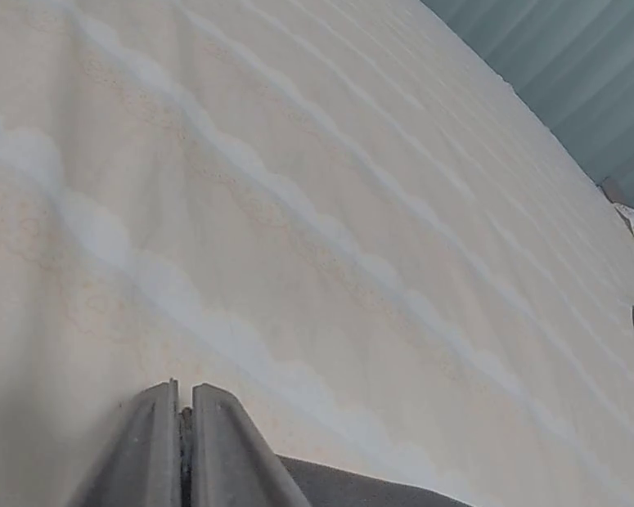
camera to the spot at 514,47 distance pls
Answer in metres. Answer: roughly 1.371 m
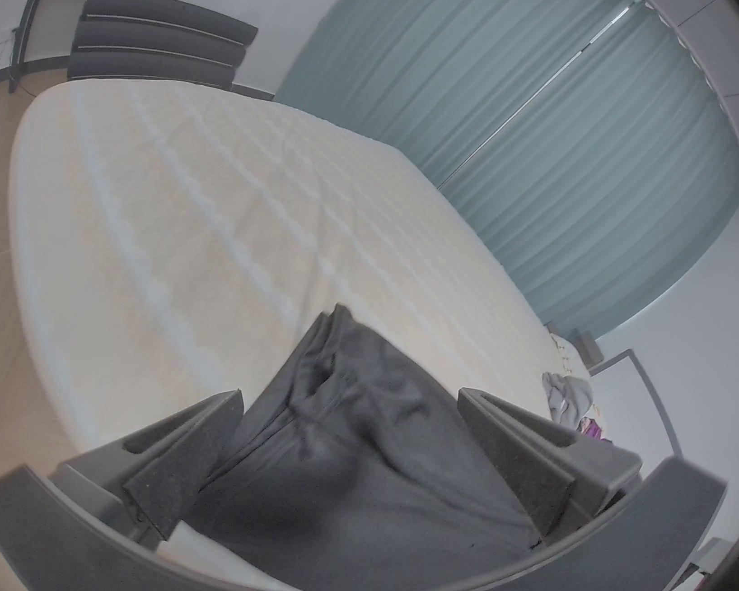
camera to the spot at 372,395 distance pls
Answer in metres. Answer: roughly 0.182 m
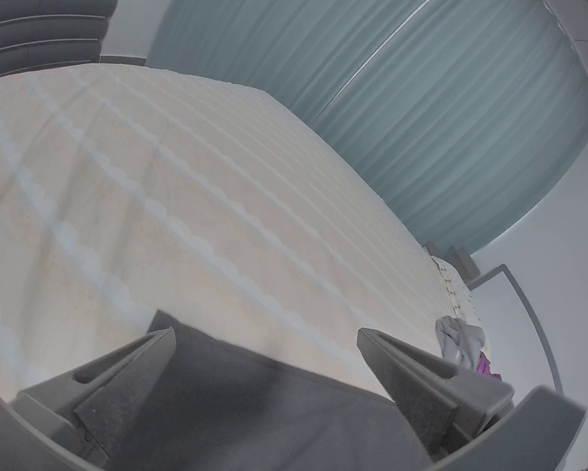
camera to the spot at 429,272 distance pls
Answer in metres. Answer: roughly 0.894 m
